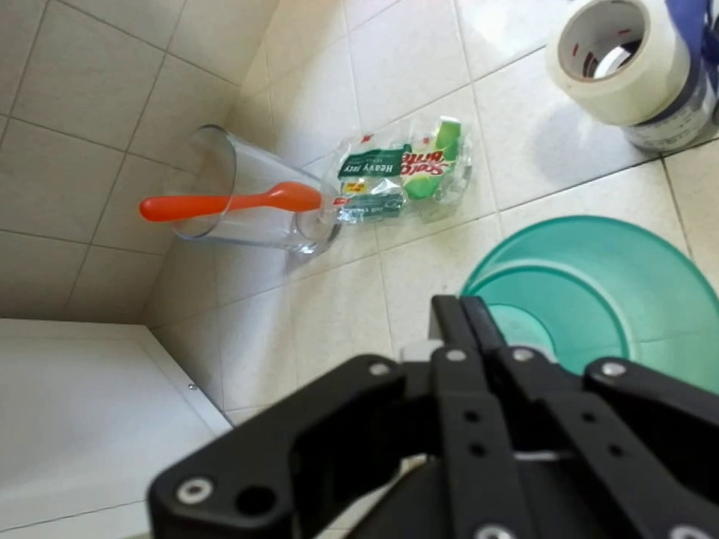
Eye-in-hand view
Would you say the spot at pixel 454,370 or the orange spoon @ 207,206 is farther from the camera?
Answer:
The orange spoon @ 207,206.
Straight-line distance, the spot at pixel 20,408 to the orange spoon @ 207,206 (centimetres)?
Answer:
Roughly 21.1 cm.
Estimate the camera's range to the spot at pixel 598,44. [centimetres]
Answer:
Roughly 30.1 cm.
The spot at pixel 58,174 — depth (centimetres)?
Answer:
Roughly 53.2 cm.
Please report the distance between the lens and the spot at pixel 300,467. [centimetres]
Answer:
Roughly 9.7 cm.
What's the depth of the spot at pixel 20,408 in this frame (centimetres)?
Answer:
Roughly 41.9 cm.
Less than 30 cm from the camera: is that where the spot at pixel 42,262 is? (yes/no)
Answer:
No.
